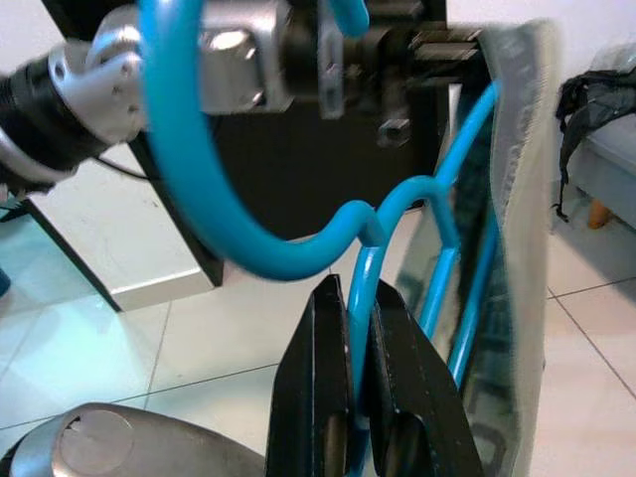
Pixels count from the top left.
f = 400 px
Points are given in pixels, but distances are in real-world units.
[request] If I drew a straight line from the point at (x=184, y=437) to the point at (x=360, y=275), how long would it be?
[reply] 315 millimetres
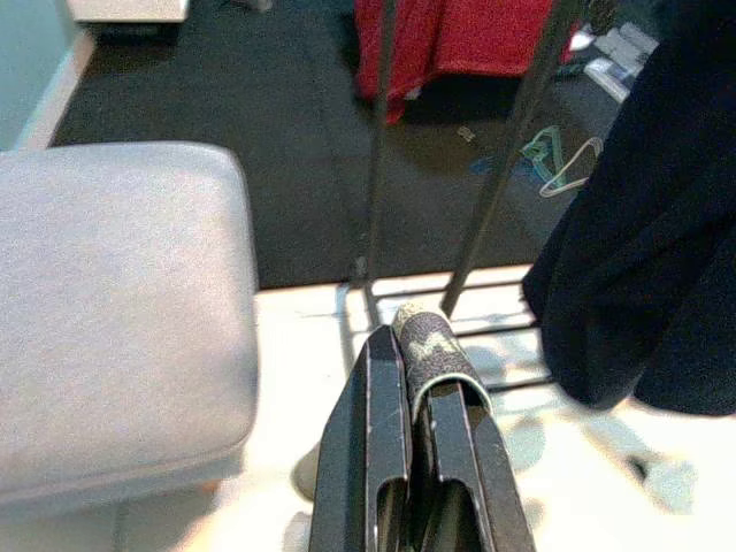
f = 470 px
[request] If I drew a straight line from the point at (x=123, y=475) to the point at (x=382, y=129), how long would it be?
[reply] 539 millimetres
